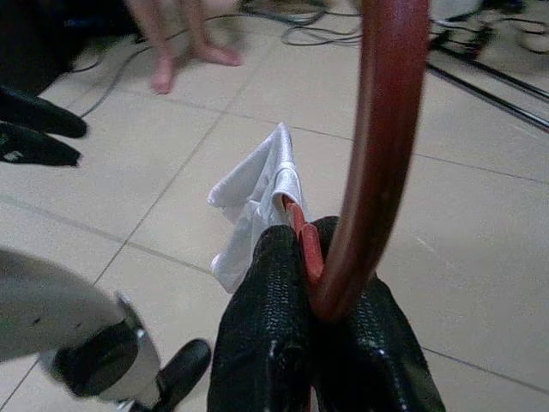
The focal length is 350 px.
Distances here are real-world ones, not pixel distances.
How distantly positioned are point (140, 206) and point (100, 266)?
7.28 inches

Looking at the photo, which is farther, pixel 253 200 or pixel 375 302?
pixel 253 200

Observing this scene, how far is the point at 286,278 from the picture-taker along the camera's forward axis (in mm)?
64

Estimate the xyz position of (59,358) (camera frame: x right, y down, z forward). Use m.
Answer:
(-0.210, 0.157, 0.343)

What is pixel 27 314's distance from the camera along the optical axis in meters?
0.268

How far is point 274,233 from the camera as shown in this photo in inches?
3.12

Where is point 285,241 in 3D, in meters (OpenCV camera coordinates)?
(0.003, 0.009, 0.074)

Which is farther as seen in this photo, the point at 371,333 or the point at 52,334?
the point at 52,334

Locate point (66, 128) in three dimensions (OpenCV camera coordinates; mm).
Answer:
(-152, -53, 256)

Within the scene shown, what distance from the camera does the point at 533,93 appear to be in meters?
1.114

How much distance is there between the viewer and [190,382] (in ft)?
2.241

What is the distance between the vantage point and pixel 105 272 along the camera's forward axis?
849 mm

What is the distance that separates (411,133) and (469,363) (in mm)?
835

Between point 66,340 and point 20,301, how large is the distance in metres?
0.082

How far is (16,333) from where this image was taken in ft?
0.872

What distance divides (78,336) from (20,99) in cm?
22.0

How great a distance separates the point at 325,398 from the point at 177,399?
71.8 centimetres

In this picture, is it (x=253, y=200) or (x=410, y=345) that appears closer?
(x=410, y=345)

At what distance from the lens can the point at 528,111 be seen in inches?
42.28

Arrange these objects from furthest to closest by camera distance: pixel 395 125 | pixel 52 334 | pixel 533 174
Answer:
pixel 533 174, pixel 52 334, pixel 395 125

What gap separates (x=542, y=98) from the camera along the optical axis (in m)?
1.098

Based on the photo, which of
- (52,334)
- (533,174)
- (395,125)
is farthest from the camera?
(533,174)

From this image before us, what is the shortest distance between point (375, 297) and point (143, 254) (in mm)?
886
